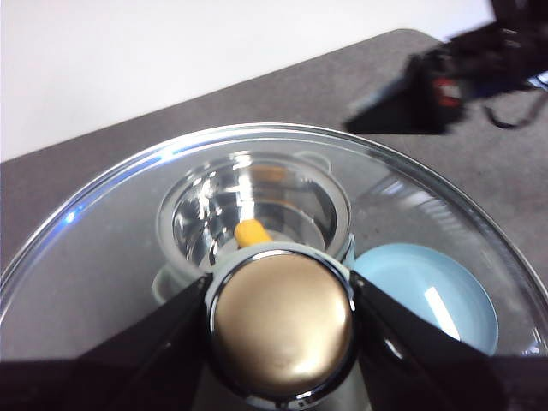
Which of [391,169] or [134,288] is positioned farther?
[134,288]

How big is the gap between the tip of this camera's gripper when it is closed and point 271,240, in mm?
358

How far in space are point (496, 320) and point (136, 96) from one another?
0.76 meters

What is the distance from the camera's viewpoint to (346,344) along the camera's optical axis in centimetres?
10.3

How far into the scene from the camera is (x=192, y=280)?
464 millimetres

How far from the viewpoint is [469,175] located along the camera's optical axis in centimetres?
71.0

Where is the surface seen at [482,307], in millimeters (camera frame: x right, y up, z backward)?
(265, -134, -513)

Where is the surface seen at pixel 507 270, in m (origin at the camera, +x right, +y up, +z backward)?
(0.128, -0.036, -0.220)

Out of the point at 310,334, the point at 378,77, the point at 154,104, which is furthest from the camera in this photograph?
the point at 378,77

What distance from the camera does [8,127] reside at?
28.17 inches

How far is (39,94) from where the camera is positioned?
711mm

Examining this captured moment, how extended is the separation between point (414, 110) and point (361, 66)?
70.6 cm

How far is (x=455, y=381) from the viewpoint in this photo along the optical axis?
65 mm

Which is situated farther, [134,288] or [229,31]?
[229,31]

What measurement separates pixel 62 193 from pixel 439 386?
2.495 ft

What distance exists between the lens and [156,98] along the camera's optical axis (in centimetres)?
84.9

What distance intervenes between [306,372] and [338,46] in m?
1.06

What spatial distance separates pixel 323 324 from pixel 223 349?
1.06 inches

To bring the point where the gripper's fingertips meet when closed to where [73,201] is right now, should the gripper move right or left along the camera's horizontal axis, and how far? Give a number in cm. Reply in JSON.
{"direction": "left", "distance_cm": 13.0}

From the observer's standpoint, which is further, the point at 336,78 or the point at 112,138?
the point at 336,78

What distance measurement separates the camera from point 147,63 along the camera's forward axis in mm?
788

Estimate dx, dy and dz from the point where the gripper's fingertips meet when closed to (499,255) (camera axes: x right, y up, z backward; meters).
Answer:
(0.127, -0.002, -0.094)

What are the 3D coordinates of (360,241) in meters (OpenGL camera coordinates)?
(0.126, -0.057, -0.612)

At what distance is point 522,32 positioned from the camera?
0.985 ft

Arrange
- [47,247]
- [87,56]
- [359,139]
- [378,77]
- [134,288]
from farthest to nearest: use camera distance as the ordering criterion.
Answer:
1. [378,77]
2. [87,56]
3. [134,288]
4. [359,139]
5. [47,247]

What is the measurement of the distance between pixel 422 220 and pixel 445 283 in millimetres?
125

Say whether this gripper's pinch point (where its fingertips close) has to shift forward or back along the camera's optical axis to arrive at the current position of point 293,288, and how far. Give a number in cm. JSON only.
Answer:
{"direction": "back", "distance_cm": 2.7}
